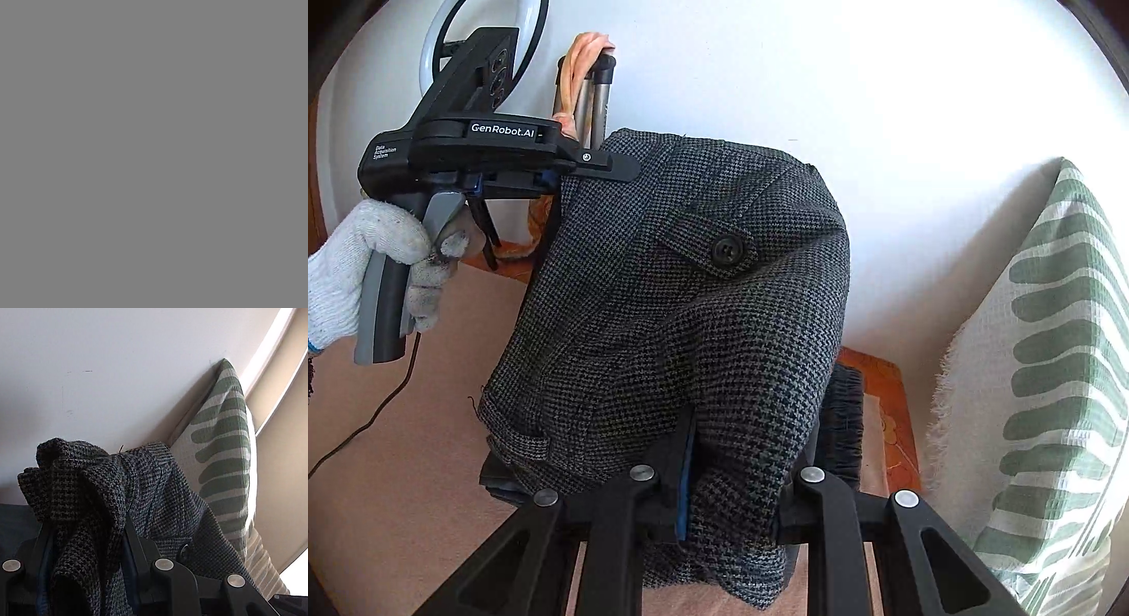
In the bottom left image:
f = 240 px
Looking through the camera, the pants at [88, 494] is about 4.3 in away.
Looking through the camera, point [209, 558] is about 7.3 in away.
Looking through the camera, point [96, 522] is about 4.1 in away.
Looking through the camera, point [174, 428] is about 21.7 in away.
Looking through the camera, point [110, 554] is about 4.1 in away.
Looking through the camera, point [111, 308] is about 8.2 in away.
